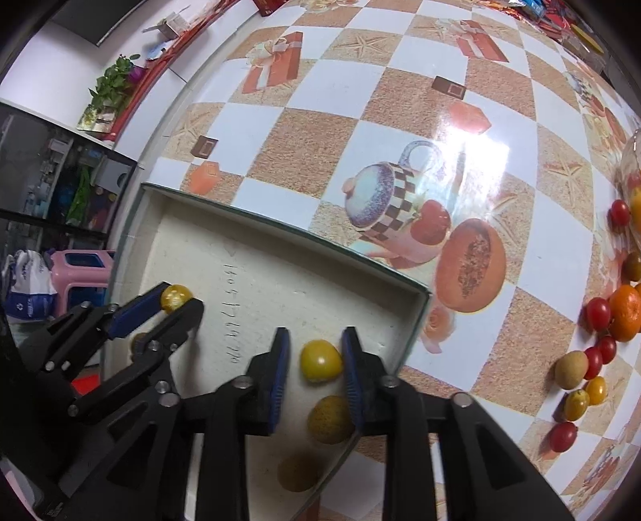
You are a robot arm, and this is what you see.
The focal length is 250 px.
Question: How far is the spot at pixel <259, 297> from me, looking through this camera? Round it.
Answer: 14 centimetres

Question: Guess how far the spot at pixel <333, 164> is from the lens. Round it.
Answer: 14 centimetres

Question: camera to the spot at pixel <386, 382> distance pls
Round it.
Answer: 8 centimetres

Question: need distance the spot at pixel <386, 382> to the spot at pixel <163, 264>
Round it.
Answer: 18 centimetres

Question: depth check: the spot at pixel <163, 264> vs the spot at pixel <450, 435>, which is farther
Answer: the spot at pixel <163, 264>

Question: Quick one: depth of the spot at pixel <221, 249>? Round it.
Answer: 15 centimetres

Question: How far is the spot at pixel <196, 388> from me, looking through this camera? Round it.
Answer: 15 centimetres

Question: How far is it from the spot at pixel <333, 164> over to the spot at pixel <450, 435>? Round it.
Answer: 15 centimetres

